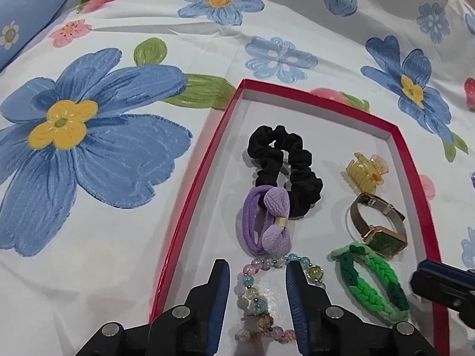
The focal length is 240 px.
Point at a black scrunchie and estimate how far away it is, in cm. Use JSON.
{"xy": [305, 188], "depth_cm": 18.8}
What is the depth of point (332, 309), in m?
0.078
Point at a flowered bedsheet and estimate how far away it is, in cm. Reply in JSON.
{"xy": [77, 146], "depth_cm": 16.8}
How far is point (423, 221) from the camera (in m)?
0.194
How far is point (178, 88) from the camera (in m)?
0.231
